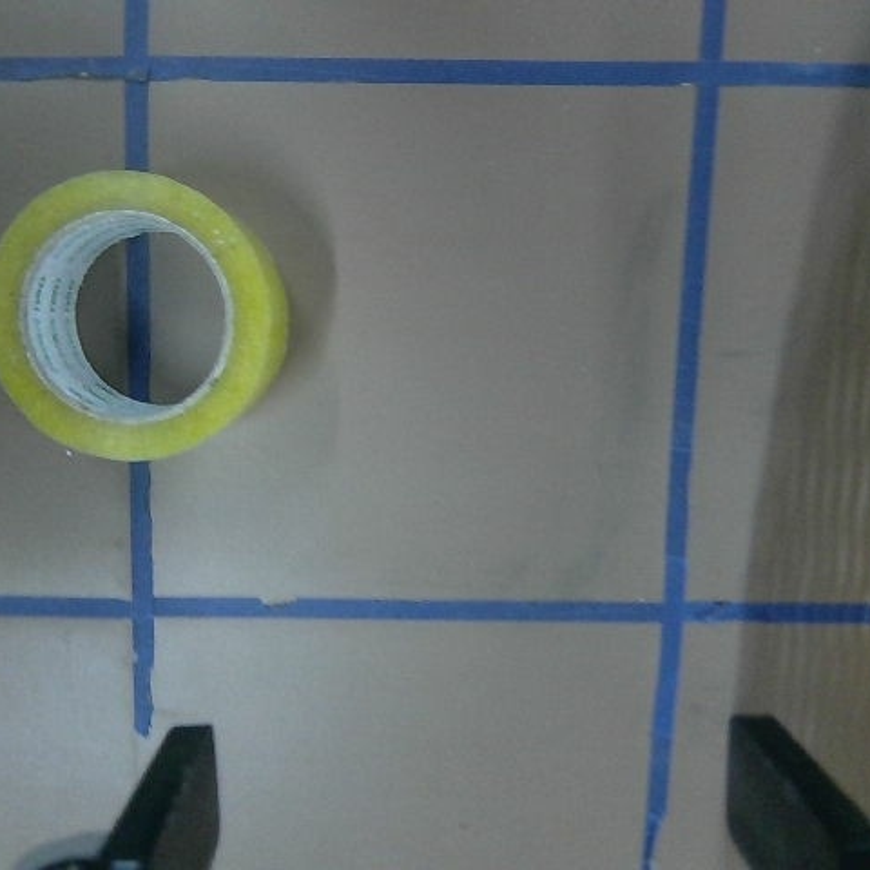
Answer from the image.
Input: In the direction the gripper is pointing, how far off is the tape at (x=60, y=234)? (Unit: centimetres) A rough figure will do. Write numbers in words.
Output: seventeen centimetres
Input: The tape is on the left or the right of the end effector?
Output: left
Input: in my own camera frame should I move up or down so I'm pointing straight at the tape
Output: up
